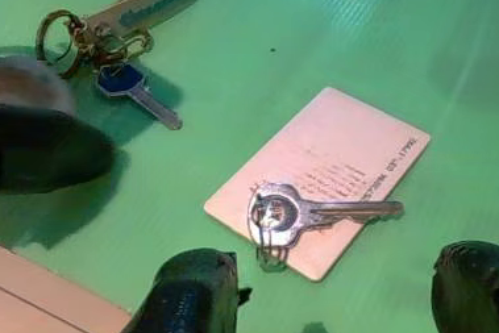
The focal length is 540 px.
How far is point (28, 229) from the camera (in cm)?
18.1
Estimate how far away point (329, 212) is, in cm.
17.6
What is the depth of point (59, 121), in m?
0.17
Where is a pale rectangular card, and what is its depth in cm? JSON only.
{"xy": [342, 152], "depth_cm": 19.5}
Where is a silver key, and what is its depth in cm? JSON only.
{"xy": [281, 215], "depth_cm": 17.6}
